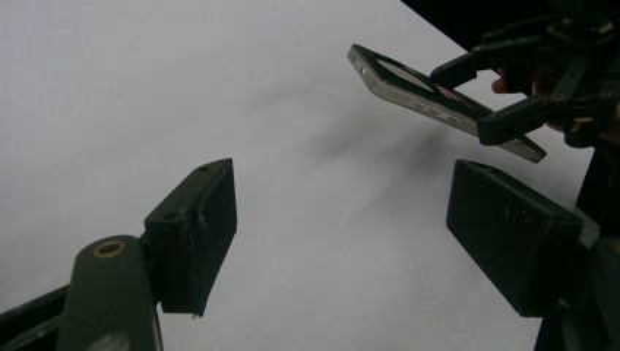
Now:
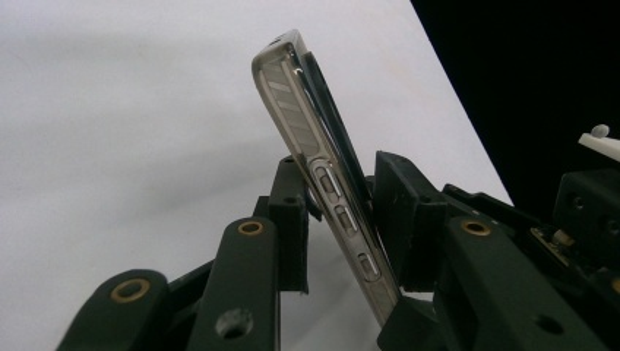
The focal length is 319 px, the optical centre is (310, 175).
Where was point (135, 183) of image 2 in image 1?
[196, 142]
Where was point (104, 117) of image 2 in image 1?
[168, 112]
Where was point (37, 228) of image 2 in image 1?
[153, 172]
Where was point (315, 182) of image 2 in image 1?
moved
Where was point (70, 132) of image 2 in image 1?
[153, 123]
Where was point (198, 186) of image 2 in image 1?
[235, 136]
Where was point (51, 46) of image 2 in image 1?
[130, 83]
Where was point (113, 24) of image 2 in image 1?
[157, 62]
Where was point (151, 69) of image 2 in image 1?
[186, 80]
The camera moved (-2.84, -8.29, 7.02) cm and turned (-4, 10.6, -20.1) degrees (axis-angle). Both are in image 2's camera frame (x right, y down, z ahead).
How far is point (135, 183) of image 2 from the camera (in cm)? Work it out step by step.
Same point in image 1: (196, 142)
Lens distortion: small
With the camera's turn undone = (196, 142) rotated by (4, -10.6, 20.1) degrees = (148, 64)
Parallax in y = 64 − 183 = -119 px
Pixels from centre = 64 − 175 = -111 px
Depth = (focal length × move down − pixels from centre × move ahead) / parallax = (319 × (-8.29) − (-111) × 7.02) / (-119) = (-2644.51 − (-779.22)) / (-119) = -1865.29 / (-119) = 15.7 cm
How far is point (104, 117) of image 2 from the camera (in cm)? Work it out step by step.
Same point in image 1: (168, 112)
Lens distortion: small
With the camera's turn undone = (168, 112) rotated by (4, -10.6, 20.1) degrees = (127, 19)
Parallax in y = 19 − 117 = -98 px
Pixels from centre = 19 − 175 = -156 px
Depth = (focal length × move down − pixels from centre × move ahead) / parallax = (319 × (-8.29) − (-156) × 7.02) / (-98) = (-2644.51 − (-1095.12)) / (-98) = -1549.39 / (-98) = 15.8 cm
